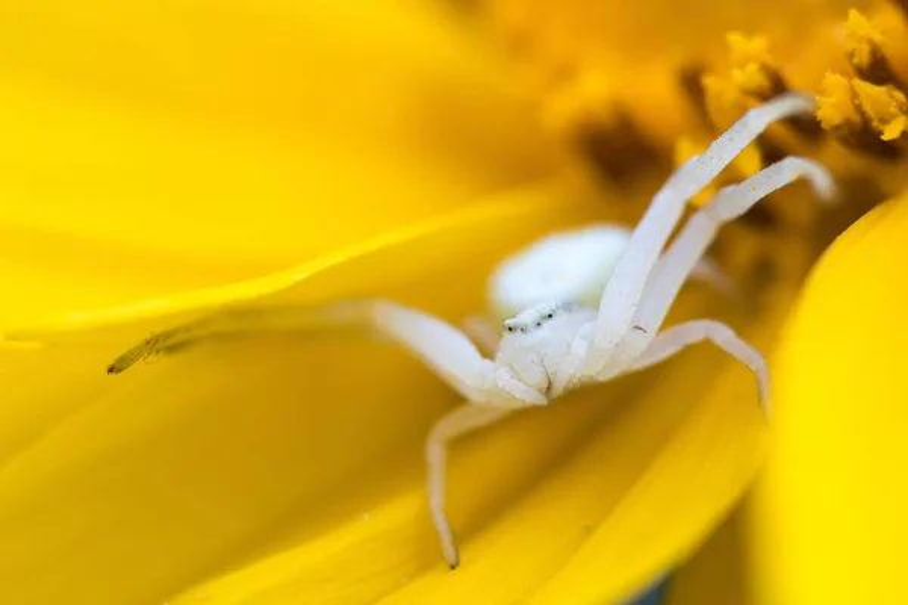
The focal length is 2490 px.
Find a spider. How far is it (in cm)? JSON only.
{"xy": [586, 328], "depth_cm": 6.4}
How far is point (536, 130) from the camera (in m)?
0.08
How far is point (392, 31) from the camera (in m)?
0.08
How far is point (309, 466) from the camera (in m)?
0.07
